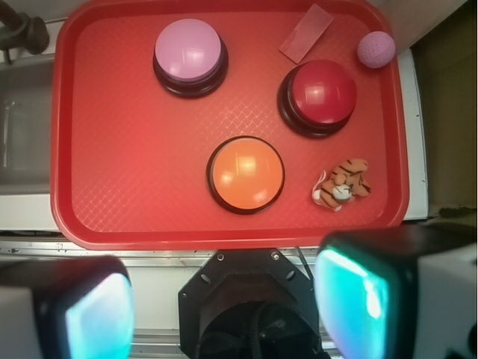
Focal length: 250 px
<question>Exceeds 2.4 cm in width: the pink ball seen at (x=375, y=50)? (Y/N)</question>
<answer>Y.</answer>
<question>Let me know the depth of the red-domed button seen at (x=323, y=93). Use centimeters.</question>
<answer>25.8 cm.</answer>
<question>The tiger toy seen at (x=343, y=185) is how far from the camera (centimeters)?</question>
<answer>25.9 cm.</answer>
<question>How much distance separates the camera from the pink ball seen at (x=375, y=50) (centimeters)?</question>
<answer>26.9 cm.</answer>
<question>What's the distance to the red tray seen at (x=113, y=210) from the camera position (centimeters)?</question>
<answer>28.3 cm.</answer>
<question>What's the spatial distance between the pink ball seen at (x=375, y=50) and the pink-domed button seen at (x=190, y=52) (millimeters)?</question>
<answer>211 mm.</answer>
